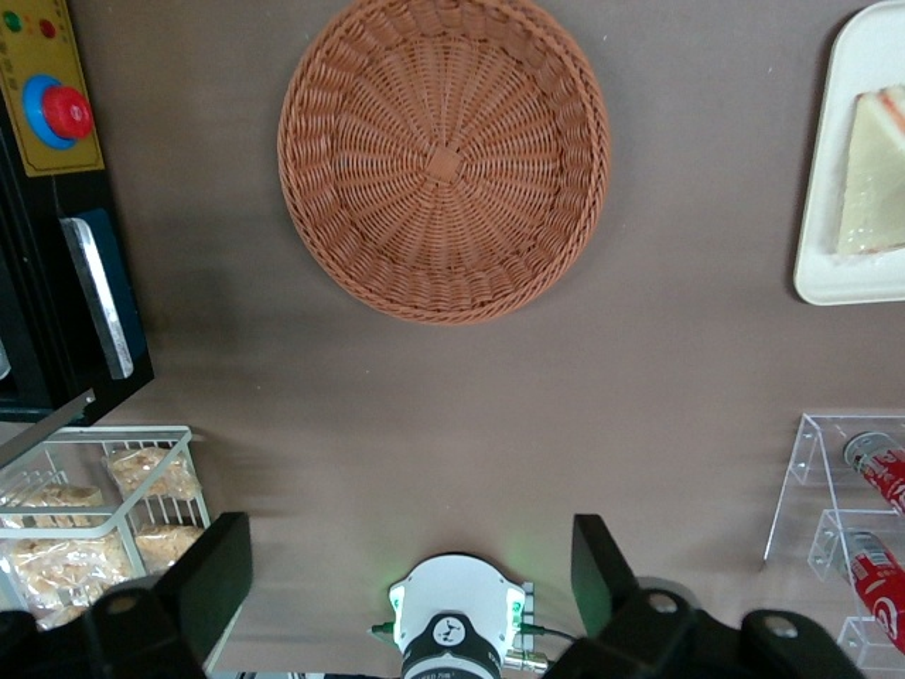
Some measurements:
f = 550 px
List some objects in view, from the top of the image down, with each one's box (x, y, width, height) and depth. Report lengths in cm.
- round wicker basket: [279, 0, 330, 324], 52.3 cm
- white rectangular plate: [795, 0, 110, 306], 47.0 cm
- black toaster oven: [0, 0, 153, 423], 49.4 cm
- red emergency stop button: [41, 85, 52, 55], 46.7 cm
- clear acrylic rack: [764, 414, 141, 265], 66.5 cm
- white wire basket: [0, 426, 211, 195], 71.0 cm
- plastic wrapped bread: [105, 447, 96, 54], 66.7 cm
- plastic wrapped bread: [0, 484, 103, 44], 60.9 cm
- plastic wrapped bread: [136, 525, 68, 48], 71.3 cm
- plastic wrapped bread: [8, 532, 126, 85], 57.0 cm

